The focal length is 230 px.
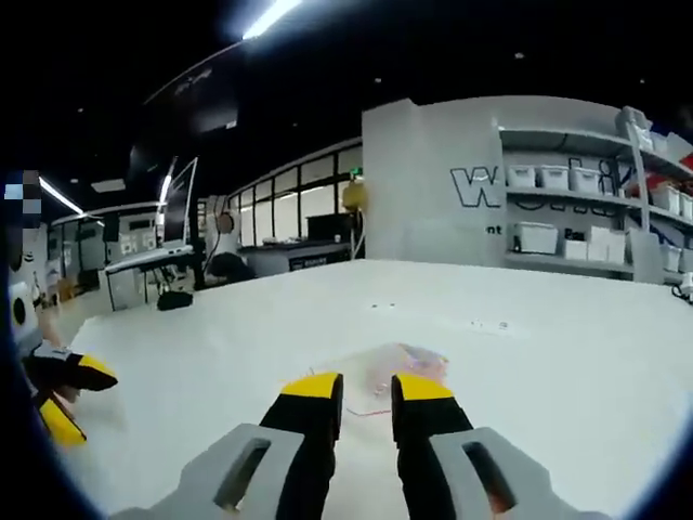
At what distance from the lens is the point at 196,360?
21.9 centimetres

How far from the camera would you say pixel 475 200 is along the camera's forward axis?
7.274ft

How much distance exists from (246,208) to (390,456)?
5901mm

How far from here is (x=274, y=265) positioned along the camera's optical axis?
7.386 ft

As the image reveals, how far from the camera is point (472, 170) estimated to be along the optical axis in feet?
7.096

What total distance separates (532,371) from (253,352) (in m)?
0.327

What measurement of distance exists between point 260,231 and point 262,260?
3116 mm

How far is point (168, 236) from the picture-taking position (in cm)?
56.9

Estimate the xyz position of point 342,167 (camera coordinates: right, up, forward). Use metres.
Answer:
(-0.287, 1.804, 3.711)

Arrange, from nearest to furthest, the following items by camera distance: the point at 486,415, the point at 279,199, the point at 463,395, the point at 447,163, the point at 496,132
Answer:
the point at 486,415 → the point at 463,395 → the point at 496,132 → the point at 447,163 → the point at 279,199

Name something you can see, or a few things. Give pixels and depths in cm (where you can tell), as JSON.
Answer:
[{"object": "white table", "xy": [563, 368]}, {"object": "monitor", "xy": [174, 216], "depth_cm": 52.1}]

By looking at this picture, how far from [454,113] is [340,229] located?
2050mm

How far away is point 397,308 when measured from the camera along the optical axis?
41.4 centimetres

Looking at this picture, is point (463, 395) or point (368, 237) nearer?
point (463, 395)

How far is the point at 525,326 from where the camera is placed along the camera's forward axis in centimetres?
27.7

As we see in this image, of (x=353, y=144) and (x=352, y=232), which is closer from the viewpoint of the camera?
(x=352, y=232)

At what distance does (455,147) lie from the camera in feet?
7.247

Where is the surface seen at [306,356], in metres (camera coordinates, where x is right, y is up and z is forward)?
(-0.061, -0.101, 0.252)
